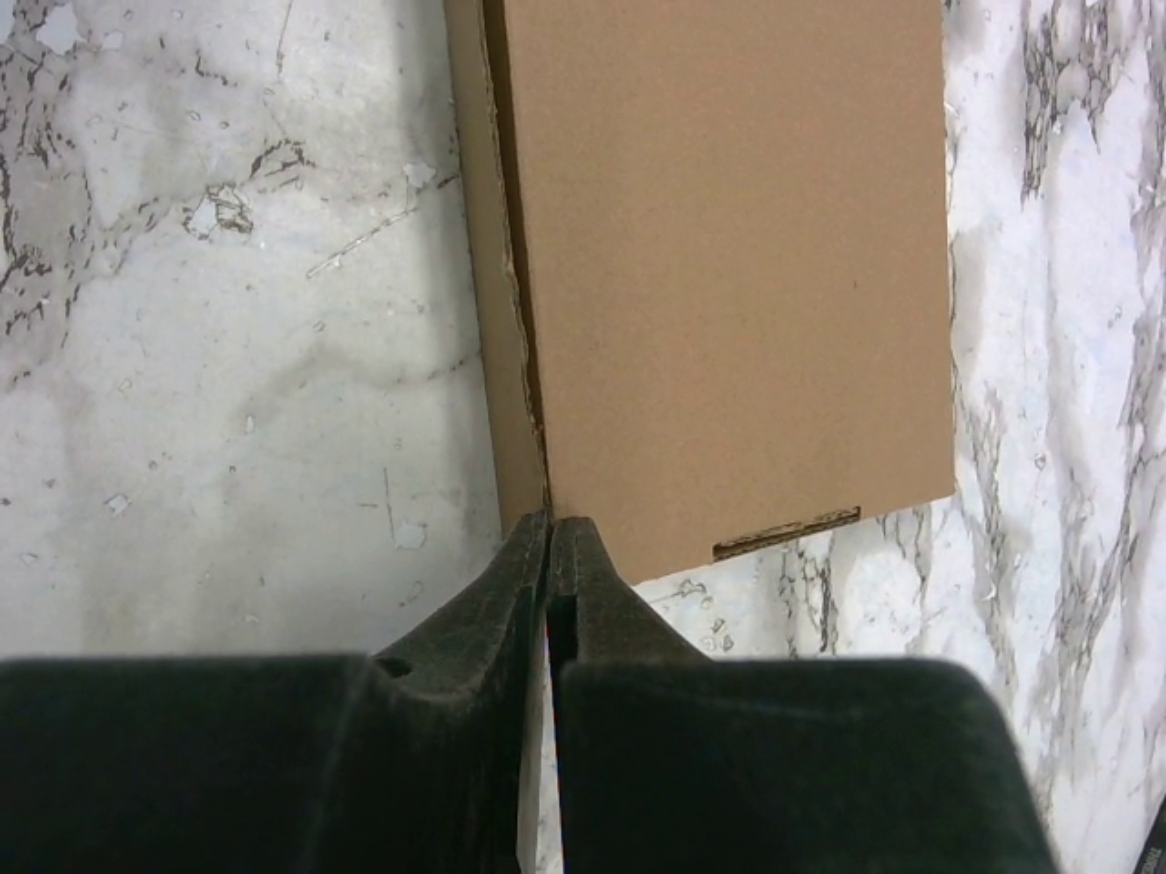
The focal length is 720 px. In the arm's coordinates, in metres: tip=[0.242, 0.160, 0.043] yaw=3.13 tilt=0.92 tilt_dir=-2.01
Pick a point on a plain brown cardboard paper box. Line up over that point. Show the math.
Plain brown cardboard paper box: pixel (702, 181)
Spot straight below the gripper: (495, 506)
Gap right in the picture: about 0.036 m
Gap up in the picture: about 0.075 m
Picture right, in the arm's axes = (cos(yaw), sin(yaw)) = (cos(3.13), sin(3.13)) = (-1.000, 0.012)
Picture up, in the arm's axes = (-sin(yaw), cos(yaw)) = (-0.012, -1.000)
Move = gap right * picture right + gap up * picture up = 0.036 * (-1.000, 0.012) + 0.075 * (-0.012, -1.000) = (-0.037, -0.075) m
Goal = tip + move = (0.242, 0.160) + (-0.037, -0.075) = (0.205, 0.085) m
Distance to move = sqrt((-0.037)^2 + (-0.075)^2) = 0.084 m
Lined up already (within 0.02 m)? 0.084 >= 0.02, so no
